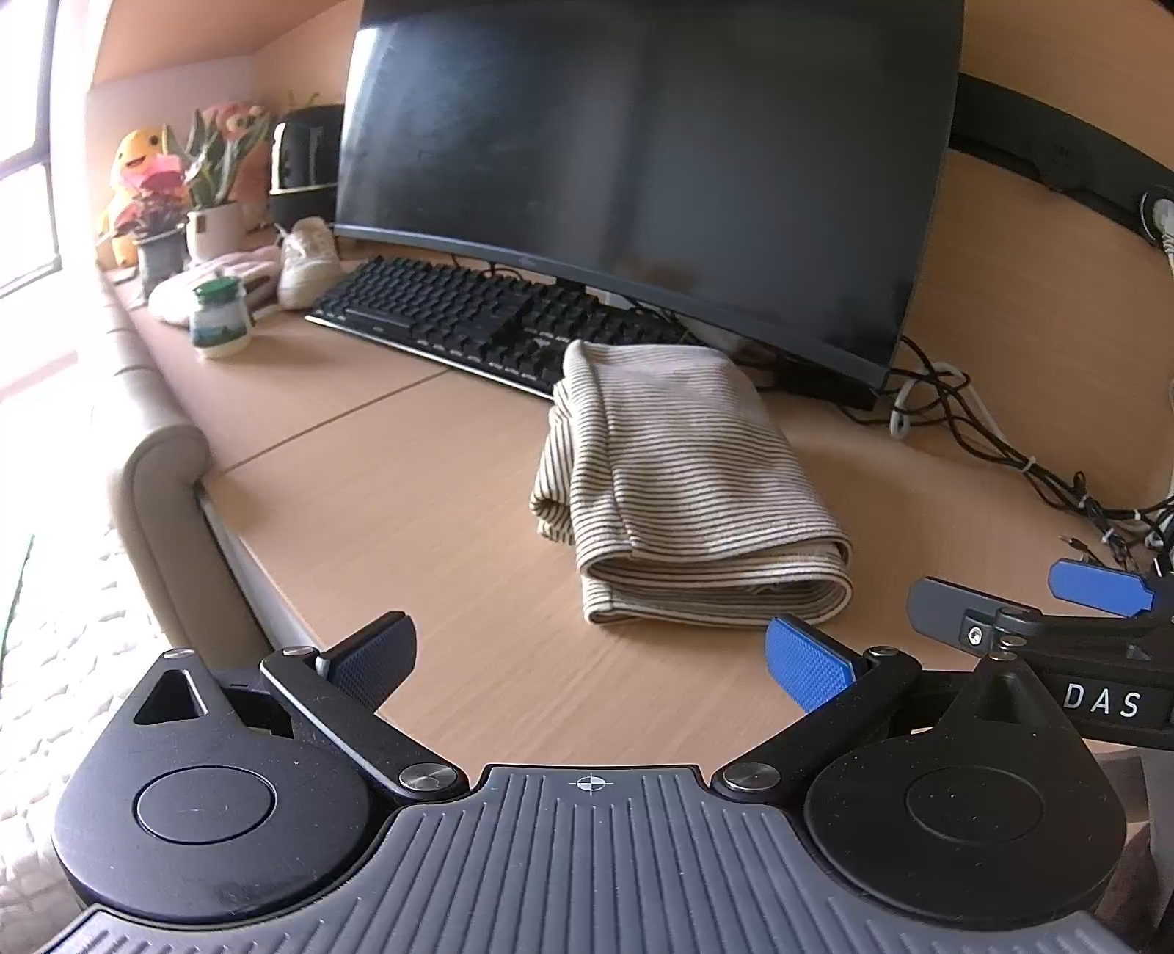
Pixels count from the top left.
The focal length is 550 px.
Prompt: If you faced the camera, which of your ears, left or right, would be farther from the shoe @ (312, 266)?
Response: left

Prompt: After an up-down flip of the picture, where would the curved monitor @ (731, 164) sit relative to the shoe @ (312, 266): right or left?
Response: right

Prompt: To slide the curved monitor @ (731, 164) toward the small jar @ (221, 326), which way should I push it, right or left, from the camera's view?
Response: left

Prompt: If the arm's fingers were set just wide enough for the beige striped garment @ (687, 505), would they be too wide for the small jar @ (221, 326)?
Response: yes

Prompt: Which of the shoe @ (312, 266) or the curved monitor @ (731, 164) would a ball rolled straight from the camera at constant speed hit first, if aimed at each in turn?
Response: the curved monitor

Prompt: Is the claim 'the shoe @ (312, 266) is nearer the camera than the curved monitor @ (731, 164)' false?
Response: yes

